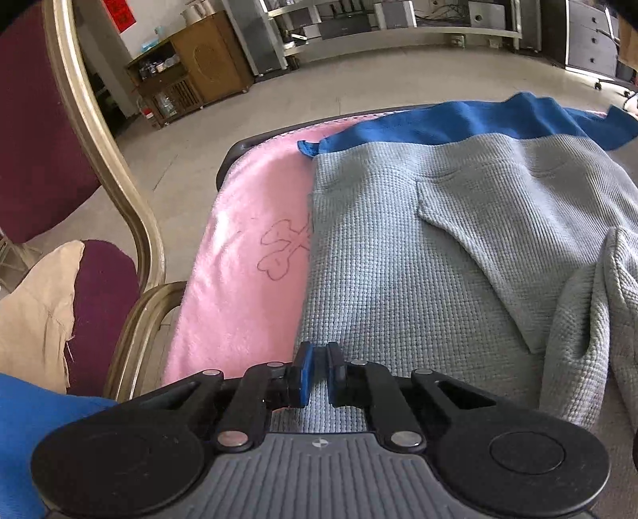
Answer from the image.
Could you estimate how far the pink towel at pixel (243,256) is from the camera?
I'd say 22.9 cm.
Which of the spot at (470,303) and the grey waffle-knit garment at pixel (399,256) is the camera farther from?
The grey waffle-knit garment at pixel (399,256) is more distant.
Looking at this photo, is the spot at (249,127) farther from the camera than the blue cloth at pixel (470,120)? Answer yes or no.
yes
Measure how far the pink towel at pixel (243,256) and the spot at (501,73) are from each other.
Straight line: 180.1 cm.
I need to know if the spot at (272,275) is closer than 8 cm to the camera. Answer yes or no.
no
